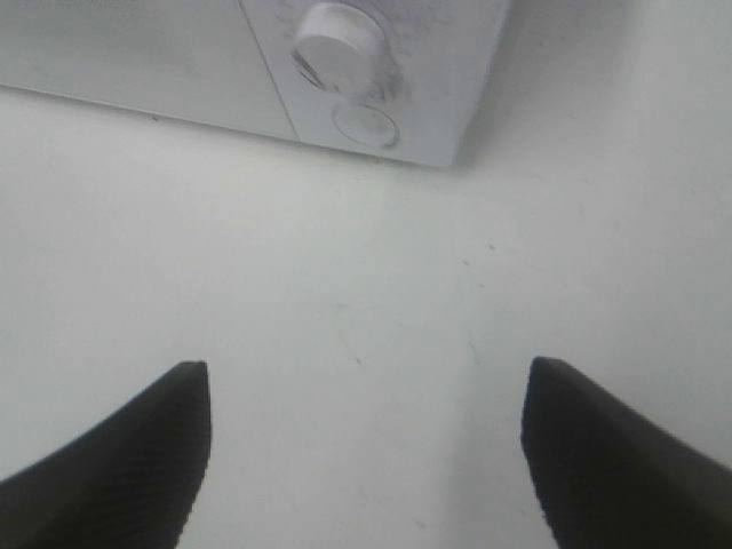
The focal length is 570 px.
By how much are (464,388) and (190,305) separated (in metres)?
0.16

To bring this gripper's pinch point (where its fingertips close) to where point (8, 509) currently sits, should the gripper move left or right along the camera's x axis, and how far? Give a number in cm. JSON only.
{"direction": "left", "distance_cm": 4.2}

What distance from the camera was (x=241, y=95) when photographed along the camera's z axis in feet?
1.03

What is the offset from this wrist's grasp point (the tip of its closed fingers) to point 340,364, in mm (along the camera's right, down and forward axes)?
(-13, 28, 181)

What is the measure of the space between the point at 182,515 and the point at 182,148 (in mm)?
309

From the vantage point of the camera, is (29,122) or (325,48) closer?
(325,48)

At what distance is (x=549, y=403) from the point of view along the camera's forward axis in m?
0.11

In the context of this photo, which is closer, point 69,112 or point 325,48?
point 325,48

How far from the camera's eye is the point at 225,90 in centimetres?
31.7

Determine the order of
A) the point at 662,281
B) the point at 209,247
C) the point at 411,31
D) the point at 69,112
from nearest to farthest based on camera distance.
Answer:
the point at 411,31 < the point at 662,281 < the point at 209,247 < the point at 69,112

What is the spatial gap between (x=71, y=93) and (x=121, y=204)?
8.5cm

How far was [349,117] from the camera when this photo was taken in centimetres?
30.0

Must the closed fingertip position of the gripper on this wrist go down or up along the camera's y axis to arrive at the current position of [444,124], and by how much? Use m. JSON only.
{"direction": "up", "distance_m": 0.095}

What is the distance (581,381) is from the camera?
0.347 feet

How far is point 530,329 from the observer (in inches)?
11.58

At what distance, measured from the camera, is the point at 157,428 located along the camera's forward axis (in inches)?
3.60

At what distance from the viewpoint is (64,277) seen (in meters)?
0.35

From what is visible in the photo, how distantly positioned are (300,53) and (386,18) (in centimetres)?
3.8

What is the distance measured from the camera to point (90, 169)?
380mm

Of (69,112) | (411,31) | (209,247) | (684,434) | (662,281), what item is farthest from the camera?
(69,112)

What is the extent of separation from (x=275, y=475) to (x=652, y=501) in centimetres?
23.7

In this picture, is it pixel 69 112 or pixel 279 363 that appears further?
pixel 69 112

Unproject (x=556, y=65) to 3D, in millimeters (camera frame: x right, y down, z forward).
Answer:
(120, -117, 360)

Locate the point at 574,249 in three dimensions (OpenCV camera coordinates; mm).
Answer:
(113, -1, 308)

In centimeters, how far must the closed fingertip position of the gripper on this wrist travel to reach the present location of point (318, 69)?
16.6

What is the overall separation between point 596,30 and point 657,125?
0.08 meters

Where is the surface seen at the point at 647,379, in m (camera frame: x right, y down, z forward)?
(0.135, 0.061, 0.276)
